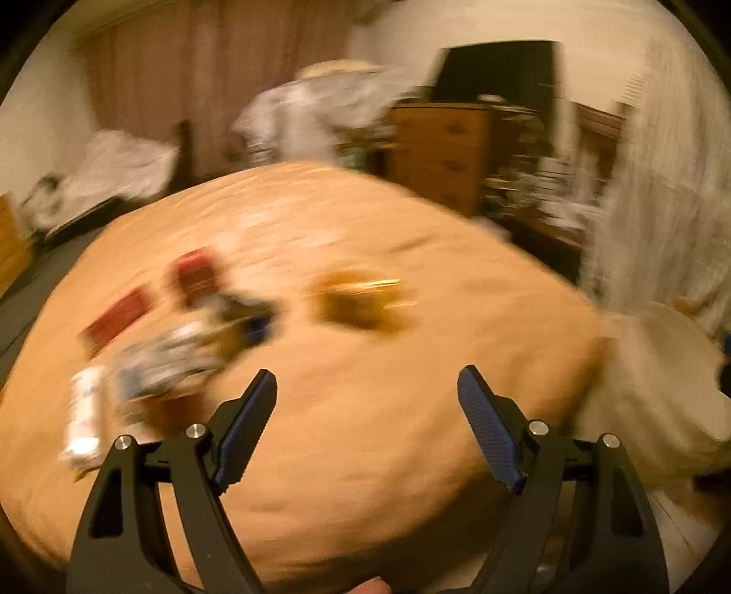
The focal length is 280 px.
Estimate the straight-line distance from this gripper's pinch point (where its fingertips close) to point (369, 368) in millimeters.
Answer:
127

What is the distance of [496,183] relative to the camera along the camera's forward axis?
1032 mm

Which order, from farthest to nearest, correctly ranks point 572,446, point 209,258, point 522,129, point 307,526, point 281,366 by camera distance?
1. point 522,129
2. point 209,258
3. point 281,366
4. point 307,526
5. point 572,446

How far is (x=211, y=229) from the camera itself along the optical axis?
23.19 inches

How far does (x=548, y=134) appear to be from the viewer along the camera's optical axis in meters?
1.005

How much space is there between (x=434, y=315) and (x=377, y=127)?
1942 mm

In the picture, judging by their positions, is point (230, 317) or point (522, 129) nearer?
point (230, 317)

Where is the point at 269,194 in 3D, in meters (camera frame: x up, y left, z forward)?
(0.320, 0.301, 0.772)

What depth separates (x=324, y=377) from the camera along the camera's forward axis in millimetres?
248

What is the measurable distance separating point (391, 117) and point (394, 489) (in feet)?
6.303

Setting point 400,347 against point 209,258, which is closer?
point 400,347

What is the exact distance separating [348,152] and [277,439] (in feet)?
6.741

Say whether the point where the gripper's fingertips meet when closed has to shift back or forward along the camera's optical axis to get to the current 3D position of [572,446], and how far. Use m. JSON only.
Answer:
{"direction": "back", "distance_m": 0.069}

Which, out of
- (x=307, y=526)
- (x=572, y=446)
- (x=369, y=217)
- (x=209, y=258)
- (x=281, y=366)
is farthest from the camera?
(x=369, y=217)

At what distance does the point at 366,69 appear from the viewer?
174.2 cm

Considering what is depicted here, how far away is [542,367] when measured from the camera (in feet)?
0.797

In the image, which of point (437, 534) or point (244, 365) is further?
point (244, 365)

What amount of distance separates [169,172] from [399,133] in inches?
66.37

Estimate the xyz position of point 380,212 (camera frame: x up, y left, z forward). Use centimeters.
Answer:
(18.5, -2.5, 57.1)

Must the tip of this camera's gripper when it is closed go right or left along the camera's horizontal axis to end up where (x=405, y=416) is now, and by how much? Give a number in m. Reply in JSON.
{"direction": "right", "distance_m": 0.030}

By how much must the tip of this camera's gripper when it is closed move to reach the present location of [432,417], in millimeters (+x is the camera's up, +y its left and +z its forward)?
(-60, -52, 78)

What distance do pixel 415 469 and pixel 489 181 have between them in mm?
1201

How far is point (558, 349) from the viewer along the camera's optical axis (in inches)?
10.11

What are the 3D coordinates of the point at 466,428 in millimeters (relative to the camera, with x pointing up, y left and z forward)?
(-104, -79, 199)

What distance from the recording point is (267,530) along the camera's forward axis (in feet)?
0.439

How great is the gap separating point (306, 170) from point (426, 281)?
87.5 centimetres

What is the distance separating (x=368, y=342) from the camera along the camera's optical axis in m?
0.279
